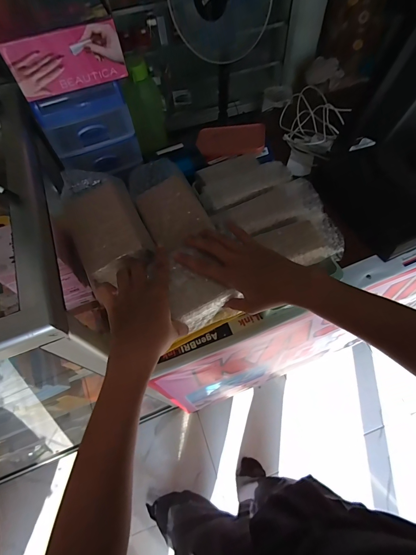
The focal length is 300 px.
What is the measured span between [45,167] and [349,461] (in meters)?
1.302

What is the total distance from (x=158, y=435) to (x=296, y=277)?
3.417 feet

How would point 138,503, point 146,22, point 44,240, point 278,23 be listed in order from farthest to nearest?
point 278,23 > point 146,22 > point 138,503 > point 44,240

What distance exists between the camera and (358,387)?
3.790 feet

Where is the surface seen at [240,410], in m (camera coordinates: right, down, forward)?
(0.129, 0.535, 1.198)

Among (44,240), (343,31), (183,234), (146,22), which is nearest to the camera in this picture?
(44,240)

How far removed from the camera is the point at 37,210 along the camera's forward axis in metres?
0.342

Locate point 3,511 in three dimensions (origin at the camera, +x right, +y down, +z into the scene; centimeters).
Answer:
(-74.4, 85.2, 108.4)

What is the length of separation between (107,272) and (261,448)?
3.402 ft

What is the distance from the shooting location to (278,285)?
14.17 inches

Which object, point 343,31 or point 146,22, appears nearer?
point 146,22

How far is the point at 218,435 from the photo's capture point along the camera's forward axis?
1157 mm

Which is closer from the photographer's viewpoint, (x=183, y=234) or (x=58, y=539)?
(x=58, y=539)

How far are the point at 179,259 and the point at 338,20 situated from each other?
2.217 metres

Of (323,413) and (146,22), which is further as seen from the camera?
(146,22)

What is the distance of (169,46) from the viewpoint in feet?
4.998

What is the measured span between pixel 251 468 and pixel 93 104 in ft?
3.888

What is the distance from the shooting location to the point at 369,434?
1102 mm

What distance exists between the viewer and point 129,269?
371mm

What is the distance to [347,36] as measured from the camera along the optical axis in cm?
180.3

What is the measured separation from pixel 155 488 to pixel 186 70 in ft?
6.466

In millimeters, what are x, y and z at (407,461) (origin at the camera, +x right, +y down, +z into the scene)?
(697, 643, 1042)

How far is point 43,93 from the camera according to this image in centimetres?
39.0
